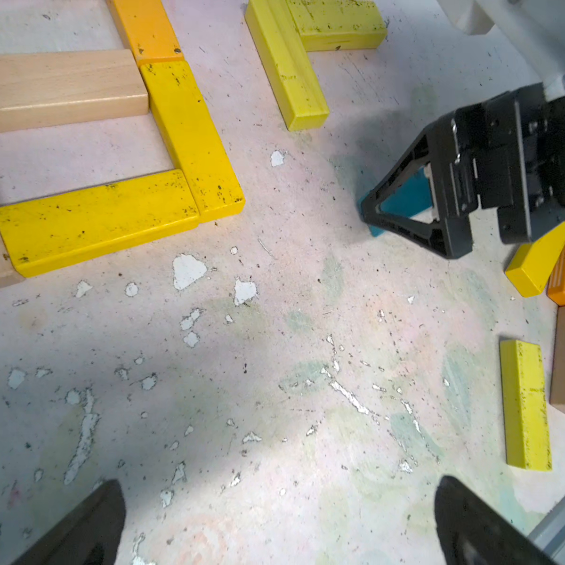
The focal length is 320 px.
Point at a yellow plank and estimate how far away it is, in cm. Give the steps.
Position in the image: (181, 114)
Endpoints: (160, 63), (224, 216)
Span in the image = sqrt((224 - 160)**2 + (216 - 63)**2) = 166 px
Real span ~ 9.2 cm
Depth = focal length * real span / span in the image = 320 * 9.2 / 166 = 17.7 cm
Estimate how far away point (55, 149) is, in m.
0.17
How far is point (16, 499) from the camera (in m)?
0.14
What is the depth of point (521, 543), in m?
0.07
